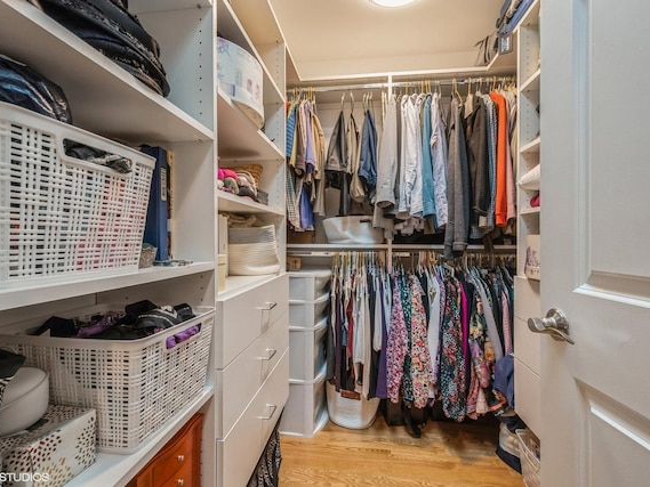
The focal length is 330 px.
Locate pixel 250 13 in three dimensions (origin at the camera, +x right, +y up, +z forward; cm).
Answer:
(-30, 92, 133)

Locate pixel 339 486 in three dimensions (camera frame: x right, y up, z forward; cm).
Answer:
(7, -109, 150)

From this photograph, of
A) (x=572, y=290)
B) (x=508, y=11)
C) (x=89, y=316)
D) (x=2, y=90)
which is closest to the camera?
(x=2, y=90)

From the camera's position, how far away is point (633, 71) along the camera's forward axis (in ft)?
1.77

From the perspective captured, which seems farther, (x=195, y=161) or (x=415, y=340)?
(x=415, y=340)

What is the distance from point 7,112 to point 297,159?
145 cm

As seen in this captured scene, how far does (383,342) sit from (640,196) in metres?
1.41

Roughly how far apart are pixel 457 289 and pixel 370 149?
886 millimetres

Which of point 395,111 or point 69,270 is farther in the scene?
point 395,111

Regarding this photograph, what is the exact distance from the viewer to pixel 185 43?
0.85m

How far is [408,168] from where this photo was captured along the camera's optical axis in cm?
178

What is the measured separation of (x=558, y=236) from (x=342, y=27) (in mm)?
1745

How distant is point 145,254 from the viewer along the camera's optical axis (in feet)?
2.27

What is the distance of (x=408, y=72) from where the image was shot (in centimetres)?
190

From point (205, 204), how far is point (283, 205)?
2.36 feet

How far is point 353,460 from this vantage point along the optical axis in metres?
1.67

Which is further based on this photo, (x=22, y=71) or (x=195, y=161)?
(x=195, y=161)

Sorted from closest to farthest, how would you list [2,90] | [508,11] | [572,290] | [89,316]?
[2,90]
[572,290]
[89,316]
[508,11]

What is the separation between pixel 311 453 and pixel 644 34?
1.93m

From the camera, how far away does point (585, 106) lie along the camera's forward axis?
0.65 metres

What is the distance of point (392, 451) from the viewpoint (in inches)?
68.9

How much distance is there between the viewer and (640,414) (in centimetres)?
52

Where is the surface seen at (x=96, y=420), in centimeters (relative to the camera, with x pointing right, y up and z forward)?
(-39, -30, 56)
